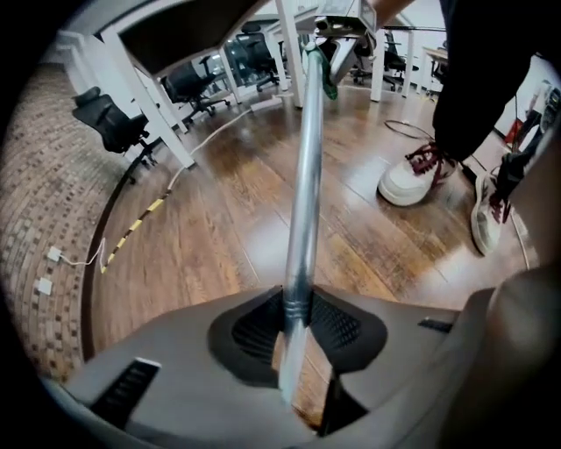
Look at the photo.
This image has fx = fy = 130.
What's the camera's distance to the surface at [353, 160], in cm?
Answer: Somewhere near 32 centimeters.
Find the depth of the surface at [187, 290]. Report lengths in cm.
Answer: 23 centimeters from the camera.
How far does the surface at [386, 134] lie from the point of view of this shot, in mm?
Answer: Its depth is about 377 millimeters.
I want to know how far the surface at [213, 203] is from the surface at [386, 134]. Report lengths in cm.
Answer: Just about 64 centimeters.
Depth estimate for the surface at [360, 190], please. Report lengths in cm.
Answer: Roughly 27 centimeters.
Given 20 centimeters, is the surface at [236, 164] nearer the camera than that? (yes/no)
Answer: no
